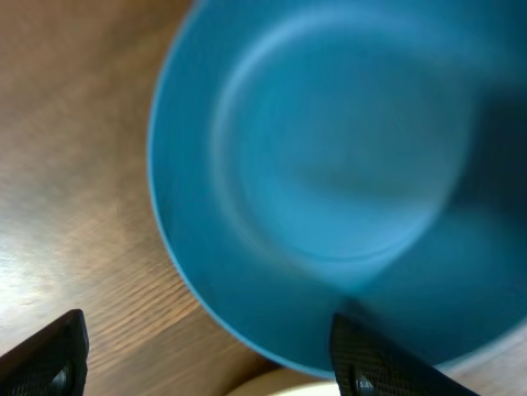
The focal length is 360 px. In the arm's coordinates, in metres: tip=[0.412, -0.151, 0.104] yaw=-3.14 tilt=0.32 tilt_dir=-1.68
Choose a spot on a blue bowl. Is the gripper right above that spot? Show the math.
Blue bowl: pixel (360, 147)
Going straight down, the gripper lands at: (211, 248)
Offset right in the image ≈ 0.084 m
Offset up in the image ≈ 0.052 m
Image right, in the arm's axes = (cos(yaw), sin(yaw)) = (cos(-3.14), sin(-3.14)) = (-1.000, -0.002)
Image up, in the arm's axes = (-sin(yaw), cos(yaw)) = (0.002, -1.000)
Move = offset right · image right + offset up · image up = 0.084 · (-1.000, -0.002) + 0.052 · (0.002, -1.000) = (-0.084, -0.052) m
Target = tip + move = (0.412, -0.151) + (-0.084, -0.052) = (0.328, -0.203) m
Distance to move = √((-0.084)² + (-0.052)²) = 0.099 m
Lined up (within 0.02 m)? 0.099 ≥ 0.02, so no
